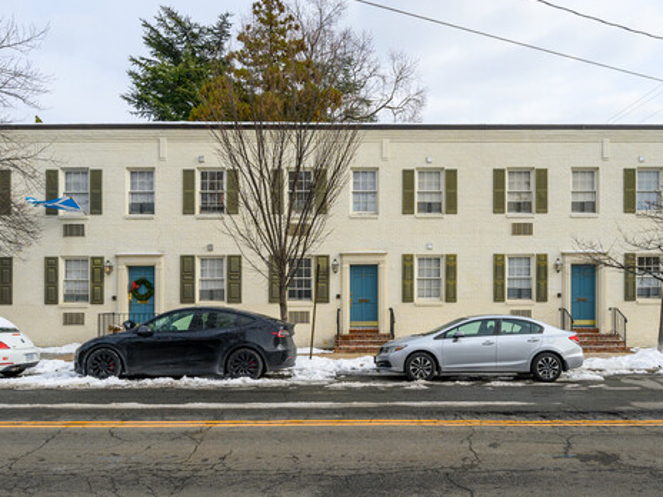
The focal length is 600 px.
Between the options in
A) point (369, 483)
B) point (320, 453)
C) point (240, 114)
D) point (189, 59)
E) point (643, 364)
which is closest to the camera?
point (369, 483)

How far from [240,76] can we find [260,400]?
1911 centimetres

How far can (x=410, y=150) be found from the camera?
19035 millimetres

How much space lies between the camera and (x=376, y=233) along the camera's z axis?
19.0m

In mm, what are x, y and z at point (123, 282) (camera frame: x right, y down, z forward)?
(-6525, 1047, 19423)

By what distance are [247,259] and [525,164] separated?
9.32 metres

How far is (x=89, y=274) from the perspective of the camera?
19638mm

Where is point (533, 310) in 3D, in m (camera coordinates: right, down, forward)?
(6.42, 1.97, 18.65)

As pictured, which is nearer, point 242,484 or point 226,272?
point 242,484

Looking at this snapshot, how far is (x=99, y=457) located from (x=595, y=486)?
5.37 metres

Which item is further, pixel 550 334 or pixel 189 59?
pixel 189 59

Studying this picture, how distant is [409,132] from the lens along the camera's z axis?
18.9 meters

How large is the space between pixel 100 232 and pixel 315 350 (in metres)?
7.82

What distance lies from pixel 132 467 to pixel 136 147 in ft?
48.0

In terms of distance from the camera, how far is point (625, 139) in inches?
733

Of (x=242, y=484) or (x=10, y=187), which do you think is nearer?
(x=242, y=484)

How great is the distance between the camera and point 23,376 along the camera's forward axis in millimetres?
13964

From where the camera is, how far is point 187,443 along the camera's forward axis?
7.60 m

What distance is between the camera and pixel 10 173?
19.7m

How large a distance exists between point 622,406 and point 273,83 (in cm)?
1108

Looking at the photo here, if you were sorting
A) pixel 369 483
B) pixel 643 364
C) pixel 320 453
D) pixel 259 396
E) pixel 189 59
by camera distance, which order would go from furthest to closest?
pixel 189 59, pixel 643 364, pixel 259 396, pixel 320 453, pixel 369 483

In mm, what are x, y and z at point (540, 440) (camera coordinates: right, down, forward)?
(2646, 2427, 7457)

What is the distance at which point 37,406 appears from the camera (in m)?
10.3
